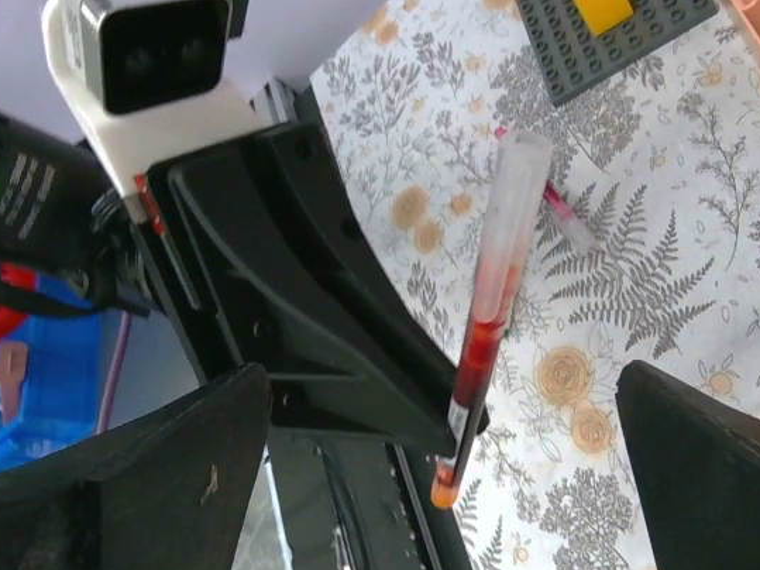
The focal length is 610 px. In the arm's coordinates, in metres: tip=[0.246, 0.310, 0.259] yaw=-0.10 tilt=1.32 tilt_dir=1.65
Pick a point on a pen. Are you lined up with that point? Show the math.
Pen: pixel (487, 329)
Spot straight below the gripper: (478, 387)
Error right in the picture ~ 0.010 m
Error up in the picture ~ 0.011 m
Picture right, in the arm's axes = (cos(yaw), sin(yaw)) = (cos(-0.10), sin(-0.10)) = (0.995, -0.100)
Picture up, in the arm's axes = (-sin(yaw), cos(yaw)) = (0.100, 0.995)
Move = error right * picture right + error up * picture up = 0.010 * (0.995, -0.100) + 0.011 * (0.100, 0.995) = (0.011, 0.010) m
Target = tip + move = (0.246, 0.310) + (0.011, 0.010) = (0.257, 0.320) m
Length of the move = sqrt(0.011**2 + 0.010**2) = 0.015 m
Lined up (within 0.02 m)? 0.015 < 0.02, so yes
